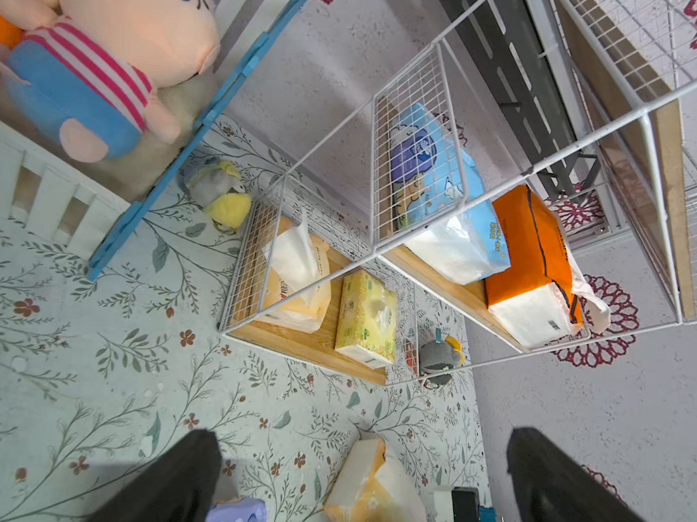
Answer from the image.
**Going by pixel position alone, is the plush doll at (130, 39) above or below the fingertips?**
Above.

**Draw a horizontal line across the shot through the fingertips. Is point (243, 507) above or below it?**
Below.

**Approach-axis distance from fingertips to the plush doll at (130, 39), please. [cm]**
23.0cm.

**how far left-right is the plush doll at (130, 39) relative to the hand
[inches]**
Left 7.2in.

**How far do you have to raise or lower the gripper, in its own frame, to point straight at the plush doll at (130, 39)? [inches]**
Up 4.7in.

